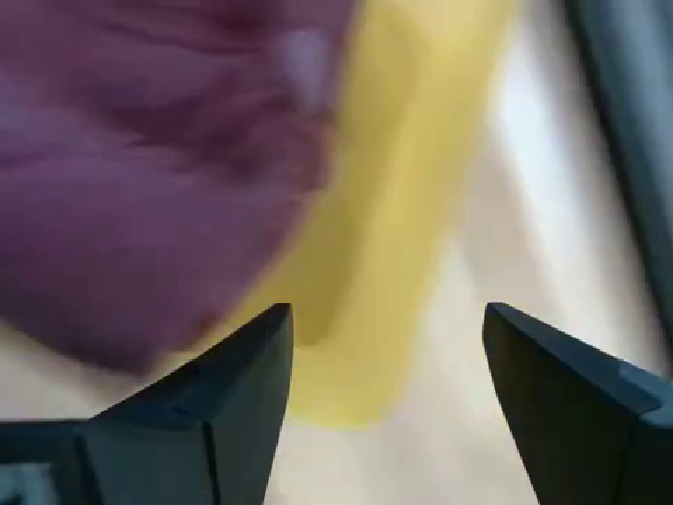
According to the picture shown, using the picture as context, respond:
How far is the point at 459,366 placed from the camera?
0.735 ft

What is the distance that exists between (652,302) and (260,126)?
8.88 inches

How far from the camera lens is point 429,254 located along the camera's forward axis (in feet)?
0.726

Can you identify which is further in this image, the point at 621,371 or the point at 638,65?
the point at 638,65

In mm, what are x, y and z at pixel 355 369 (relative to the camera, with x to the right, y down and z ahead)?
(9, 55, 215)

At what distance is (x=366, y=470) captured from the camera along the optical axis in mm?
217

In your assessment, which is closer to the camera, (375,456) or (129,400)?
(129,400)

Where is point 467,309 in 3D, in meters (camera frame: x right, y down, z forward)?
(0.066, 0.029, 0.225)

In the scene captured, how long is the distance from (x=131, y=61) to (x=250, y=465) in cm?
17.0

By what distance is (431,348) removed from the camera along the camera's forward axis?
22.1 centimetres

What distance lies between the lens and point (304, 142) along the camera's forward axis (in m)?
0.199

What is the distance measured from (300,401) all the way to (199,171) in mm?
112

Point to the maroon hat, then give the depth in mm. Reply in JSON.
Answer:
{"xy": [91, 167], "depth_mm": 183}

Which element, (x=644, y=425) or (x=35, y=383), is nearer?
(x=644, y=425)

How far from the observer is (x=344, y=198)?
212 millimetres

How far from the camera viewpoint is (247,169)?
0.643 ft

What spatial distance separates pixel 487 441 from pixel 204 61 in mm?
223

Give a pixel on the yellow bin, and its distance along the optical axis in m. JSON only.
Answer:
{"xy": [386, 211], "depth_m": 0.217}

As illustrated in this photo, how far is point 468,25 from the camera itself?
226 millimetres
